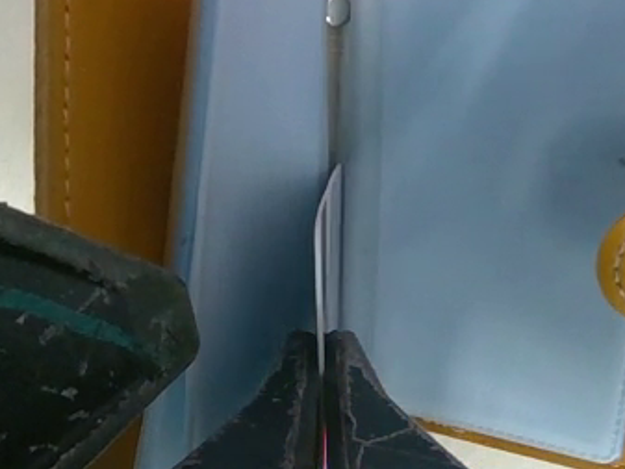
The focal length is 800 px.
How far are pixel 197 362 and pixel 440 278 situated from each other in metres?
0.056

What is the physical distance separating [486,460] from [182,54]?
12.1 cm

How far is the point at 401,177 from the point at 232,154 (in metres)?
0.043

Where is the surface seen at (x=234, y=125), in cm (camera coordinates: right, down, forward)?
(-1.2, -1.6, 12.1)

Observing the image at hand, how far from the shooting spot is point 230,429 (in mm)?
95

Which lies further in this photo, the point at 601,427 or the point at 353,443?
the point at 601,427

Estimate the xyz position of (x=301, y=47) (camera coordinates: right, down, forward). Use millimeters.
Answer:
(-2, -32, 139)

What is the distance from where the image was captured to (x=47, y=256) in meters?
0.083

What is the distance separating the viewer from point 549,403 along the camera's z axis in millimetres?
153

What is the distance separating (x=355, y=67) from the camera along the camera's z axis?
0.153 m

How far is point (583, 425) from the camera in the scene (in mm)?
153

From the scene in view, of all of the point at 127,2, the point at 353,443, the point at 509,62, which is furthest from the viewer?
the point at 509,62

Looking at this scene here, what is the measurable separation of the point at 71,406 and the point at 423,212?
3.26 inches

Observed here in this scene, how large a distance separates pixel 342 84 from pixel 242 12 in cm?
3.8

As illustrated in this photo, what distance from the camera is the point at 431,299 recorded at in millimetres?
154

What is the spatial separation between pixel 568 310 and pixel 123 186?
0.084 m

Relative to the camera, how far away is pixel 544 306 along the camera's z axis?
0.149 metres

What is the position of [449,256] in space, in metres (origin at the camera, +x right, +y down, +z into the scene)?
(0.026, 0.004, 0.152)

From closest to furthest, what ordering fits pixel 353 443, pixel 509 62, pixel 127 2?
1. pixel 353 443
2. pixel 127 2
3. pixel 509 62

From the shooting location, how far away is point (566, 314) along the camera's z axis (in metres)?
0.148

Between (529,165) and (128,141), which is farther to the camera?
(529,165)

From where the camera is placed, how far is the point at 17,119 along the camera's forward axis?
166 mm

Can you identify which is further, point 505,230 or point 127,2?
point 505,230
